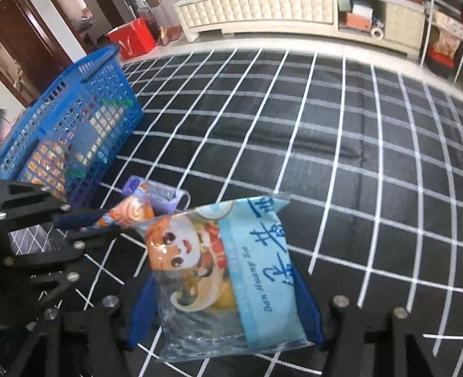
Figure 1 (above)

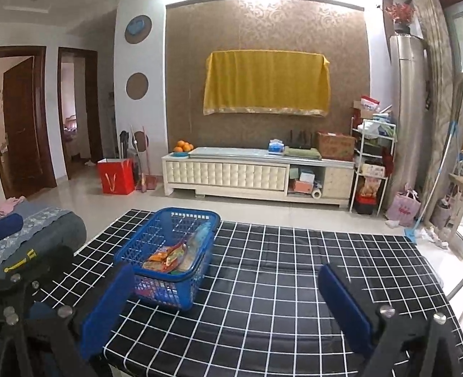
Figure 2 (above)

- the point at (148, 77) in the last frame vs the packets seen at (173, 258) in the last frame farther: the point at (148, 77) in the last frame
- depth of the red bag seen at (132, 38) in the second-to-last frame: 152.6 centimeters
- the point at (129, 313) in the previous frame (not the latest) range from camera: 6.6 centimeters
